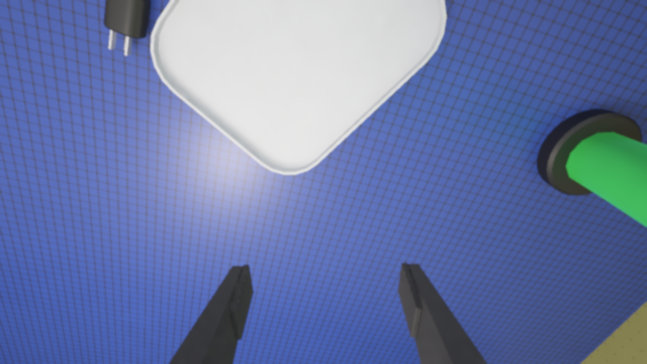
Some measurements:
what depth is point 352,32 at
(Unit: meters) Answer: About 0.268 m from the camera.
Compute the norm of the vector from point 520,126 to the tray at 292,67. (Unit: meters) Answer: My estimate is 0.235 m.
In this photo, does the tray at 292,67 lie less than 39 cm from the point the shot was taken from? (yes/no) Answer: Yes.
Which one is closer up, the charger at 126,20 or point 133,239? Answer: The charger at 126,20, it seems.
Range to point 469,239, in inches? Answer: That's 14.9 in.
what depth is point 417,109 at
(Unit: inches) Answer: It's about 11.9 in away.
